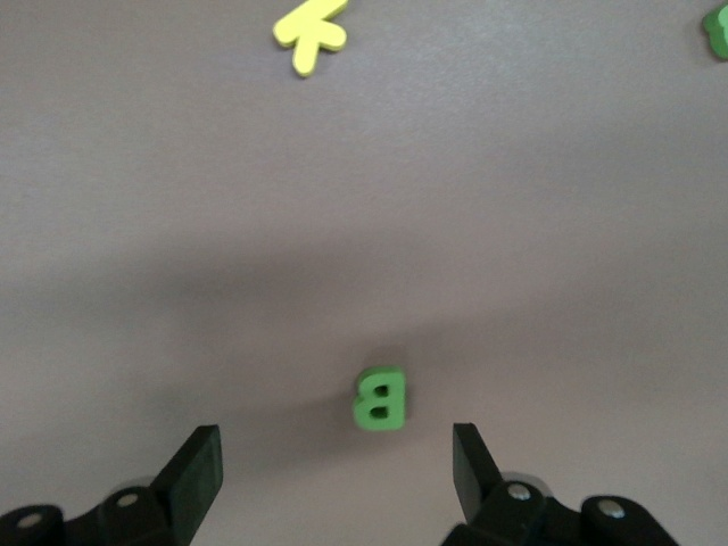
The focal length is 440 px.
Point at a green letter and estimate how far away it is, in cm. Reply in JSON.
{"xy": [380, 400], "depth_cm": 21.5}
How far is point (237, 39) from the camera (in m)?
0.180
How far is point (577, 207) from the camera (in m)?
0.209
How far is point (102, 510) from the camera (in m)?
0.103
